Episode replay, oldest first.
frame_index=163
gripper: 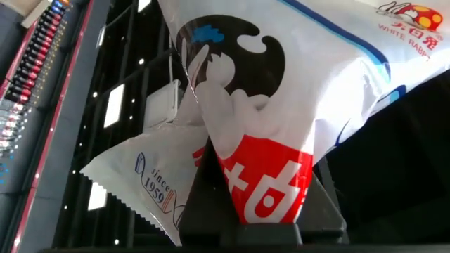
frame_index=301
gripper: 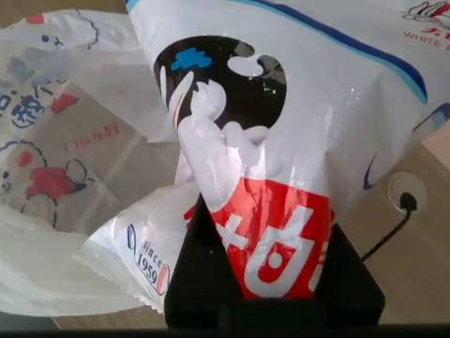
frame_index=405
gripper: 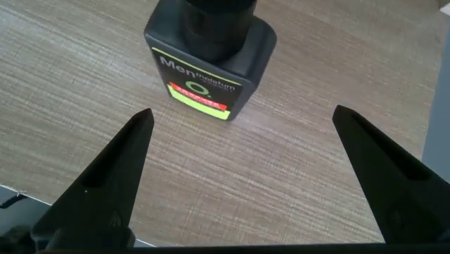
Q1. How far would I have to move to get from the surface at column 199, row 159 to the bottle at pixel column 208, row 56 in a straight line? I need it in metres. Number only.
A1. 0.109

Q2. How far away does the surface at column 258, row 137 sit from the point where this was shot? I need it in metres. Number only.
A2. 0.214

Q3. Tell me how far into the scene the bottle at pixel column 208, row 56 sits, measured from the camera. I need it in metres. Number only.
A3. 0.116

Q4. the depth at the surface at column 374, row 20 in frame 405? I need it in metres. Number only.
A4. 0.254

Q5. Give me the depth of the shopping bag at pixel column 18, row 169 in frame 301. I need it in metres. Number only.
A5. 0.315

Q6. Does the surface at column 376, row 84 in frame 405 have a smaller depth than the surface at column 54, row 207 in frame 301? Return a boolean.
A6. true

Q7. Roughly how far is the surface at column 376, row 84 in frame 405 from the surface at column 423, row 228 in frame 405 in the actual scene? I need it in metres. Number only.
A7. 0.217

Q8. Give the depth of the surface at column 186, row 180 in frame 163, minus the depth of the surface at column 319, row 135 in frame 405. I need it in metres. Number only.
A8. -0.110

